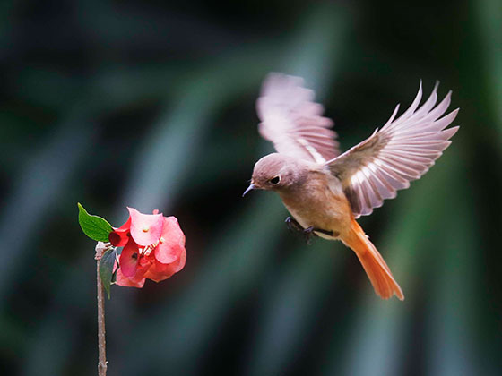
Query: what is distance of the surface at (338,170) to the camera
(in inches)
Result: 32.8
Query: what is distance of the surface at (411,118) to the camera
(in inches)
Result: 30.8
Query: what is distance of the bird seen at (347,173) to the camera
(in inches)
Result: 32.9
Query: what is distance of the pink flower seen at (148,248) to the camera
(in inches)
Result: 25.9
